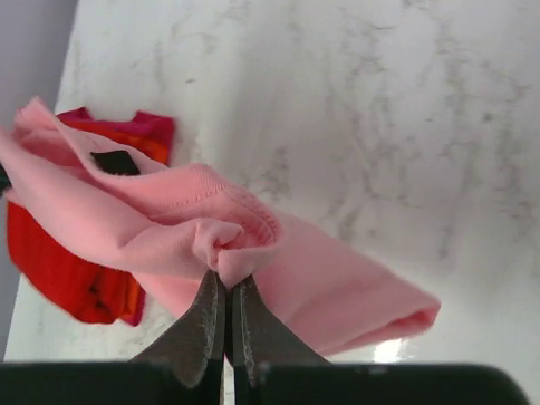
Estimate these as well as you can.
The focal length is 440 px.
distance from camera to the spot at (143,17)? Use inches. 21.0 inches.
From where the camera is, is the spot at (281,79) the more distant one compared to the spot at (189,282)? Yes.
What depth does the camera see the spot at (20,359) at? Use inches. 25.2 inches.
Distance, the spot at (143,17) to the spot at (281,79)? Use inches. 9.6 inches.
checking depth order, the spot at (229,146) or the spot at (269,350) nearer the camera? The spot at (269,350).
What depth would a depth sensor at the camera report for the spot at (382,218)? Use inches. 13.0 inches.
The spot at (20,359) is how far from the spot at (382,218)? Use inches. 24.1 inches.
